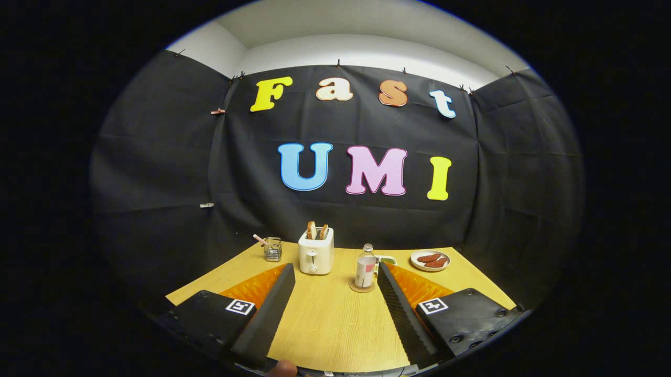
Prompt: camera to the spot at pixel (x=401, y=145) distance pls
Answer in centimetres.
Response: The depth is 94.2 cm.

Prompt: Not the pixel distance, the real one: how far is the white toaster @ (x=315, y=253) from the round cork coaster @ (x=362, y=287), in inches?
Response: The distance is about 8.5 in.

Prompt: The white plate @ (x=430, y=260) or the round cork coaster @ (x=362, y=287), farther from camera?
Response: the white plate

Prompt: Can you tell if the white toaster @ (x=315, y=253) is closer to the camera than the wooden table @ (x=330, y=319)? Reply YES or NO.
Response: NO.

